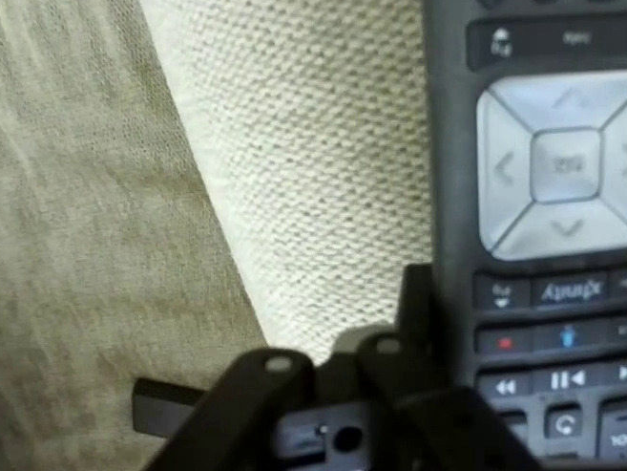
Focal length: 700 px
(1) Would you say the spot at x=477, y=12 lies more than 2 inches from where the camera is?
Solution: yes
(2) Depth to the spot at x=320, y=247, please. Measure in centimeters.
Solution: 19.8 centimeters
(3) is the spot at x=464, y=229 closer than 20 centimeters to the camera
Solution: yes
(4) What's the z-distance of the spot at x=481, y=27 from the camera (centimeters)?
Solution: 11.4 centimeters
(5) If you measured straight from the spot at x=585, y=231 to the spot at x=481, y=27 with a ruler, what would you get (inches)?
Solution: 1.7 inches
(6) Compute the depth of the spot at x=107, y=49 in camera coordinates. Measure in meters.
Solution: 0.524 meters
